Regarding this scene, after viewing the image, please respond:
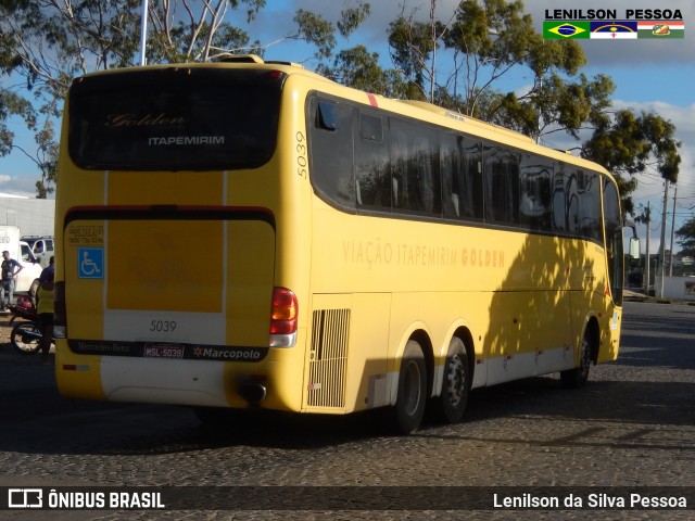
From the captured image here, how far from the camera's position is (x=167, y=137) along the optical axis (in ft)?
34.1

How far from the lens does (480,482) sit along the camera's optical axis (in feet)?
30.9

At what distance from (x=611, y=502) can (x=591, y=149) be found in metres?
39.9

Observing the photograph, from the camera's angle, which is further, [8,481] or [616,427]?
[616,427]

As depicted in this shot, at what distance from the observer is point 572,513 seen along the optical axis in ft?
27.1

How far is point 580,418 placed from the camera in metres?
14.1

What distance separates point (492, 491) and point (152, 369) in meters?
3.22

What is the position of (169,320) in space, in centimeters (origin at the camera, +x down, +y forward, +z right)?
(54, 1023, -158)

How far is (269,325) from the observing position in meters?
9.90

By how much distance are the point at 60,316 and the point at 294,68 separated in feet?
10.4

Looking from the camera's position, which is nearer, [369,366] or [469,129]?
[369,366]

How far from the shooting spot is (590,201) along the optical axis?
18656mm

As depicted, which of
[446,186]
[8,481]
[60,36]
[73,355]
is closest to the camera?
[8,481]

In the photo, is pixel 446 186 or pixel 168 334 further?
pixel 446 186

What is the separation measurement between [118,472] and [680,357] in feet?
61.5

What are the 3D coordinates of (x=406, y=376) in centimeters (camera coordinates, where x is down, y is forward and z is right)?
(122, 1212, 62)

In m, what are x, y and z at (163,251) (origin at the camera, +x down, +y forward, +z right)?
(-0.08, 10.30, -1.65)

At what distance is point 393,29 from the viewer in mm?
42000

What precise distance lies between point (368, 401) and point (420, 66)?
32.0m

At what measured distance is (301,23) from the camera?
34625mm

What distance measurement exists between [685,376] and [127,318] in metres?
13.3

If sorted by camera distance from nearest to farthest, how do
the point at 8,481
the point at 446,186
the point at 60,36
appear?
1. the point at 8,481
2. the point at 446,186
3. the point at 60,36

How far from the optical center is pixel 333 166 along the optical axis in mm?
10625
